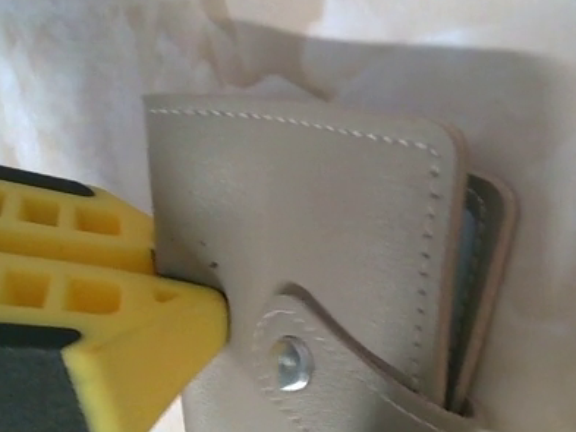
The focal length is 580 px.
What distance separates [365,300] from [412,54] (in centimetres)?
4.2

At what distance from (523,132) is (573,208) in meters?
0.01

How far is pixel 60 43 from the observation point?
201 mm

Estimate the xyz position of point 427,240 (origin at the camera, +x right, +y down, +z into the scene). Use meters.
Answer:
(0.020, 0.004, 0.081)

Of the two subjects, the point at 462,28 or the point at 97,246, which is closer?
the point at 462,28

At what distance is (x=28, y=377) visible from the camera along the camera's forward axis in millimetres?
99

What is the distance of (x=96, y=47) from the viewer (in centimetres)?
18.3

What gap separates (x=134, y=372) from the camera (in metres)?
0.11

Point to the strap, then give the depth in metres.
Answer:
(330, 387), 0.100 metres

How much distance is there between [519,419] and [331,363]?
3.3 cm

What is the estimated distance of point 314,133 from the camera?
9.5 centimetres

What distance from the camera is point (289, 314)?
10.5 centimetres

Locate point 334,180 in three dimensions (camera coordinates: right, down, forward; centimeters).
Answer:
(0.8, -0.6, 9.3)

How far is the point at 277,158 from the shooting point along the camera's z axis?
0.10 metres

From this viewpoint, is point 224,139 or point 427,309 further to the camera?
point 224,139

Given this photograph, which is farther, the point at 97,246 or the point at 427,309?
the point at 97,246

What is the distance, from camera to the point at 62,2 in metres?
0.20

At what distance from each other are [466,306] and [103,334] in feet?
0.21
